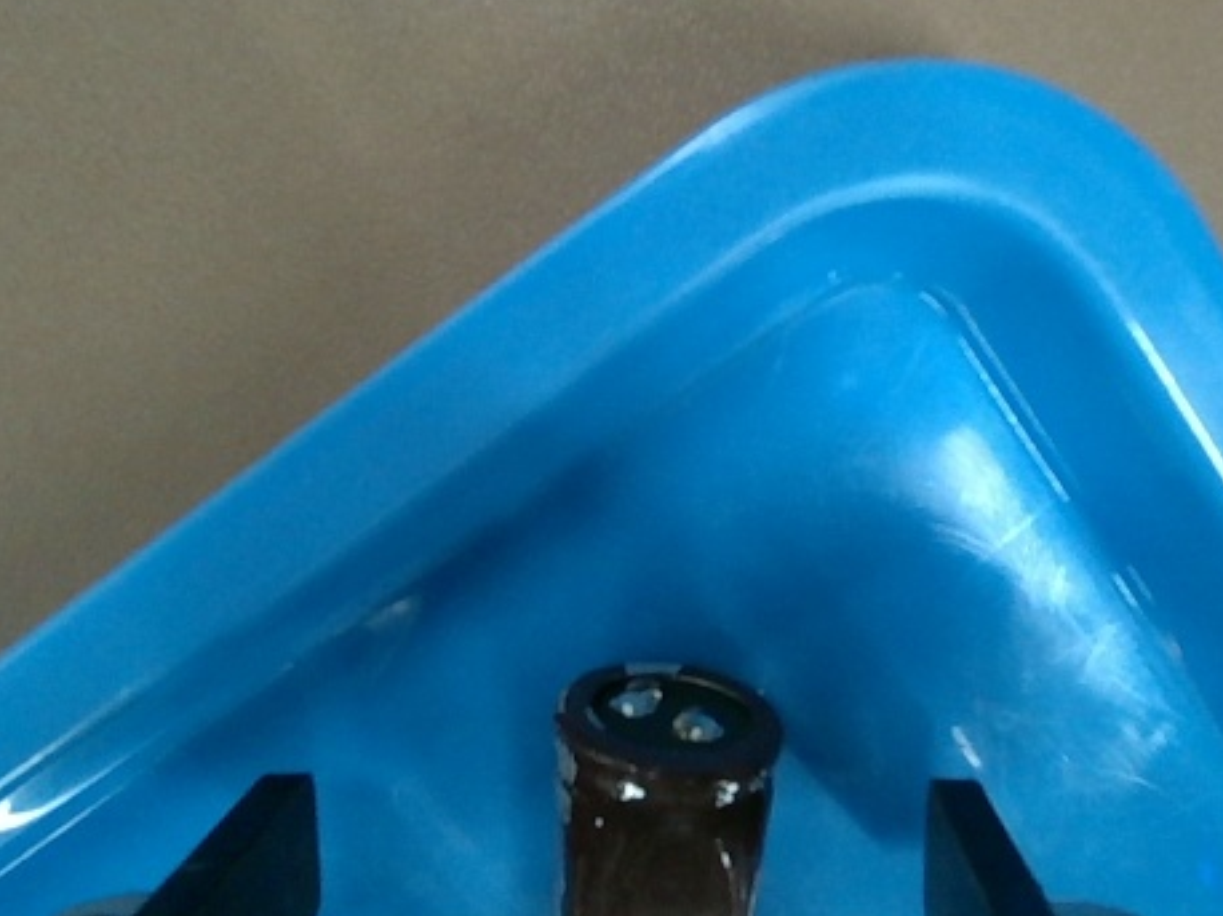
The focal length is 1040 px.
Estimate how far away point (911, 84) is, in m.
0.101
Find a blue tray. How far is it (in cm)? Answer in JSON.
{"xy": [901, 417], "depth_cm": 13.8}
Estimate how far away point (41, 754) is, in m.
0.122
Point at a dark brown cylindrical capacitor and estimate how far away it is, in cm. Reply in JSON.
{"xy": [668, 746], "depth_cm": 12.7}
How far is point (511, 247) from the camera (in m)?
0.138
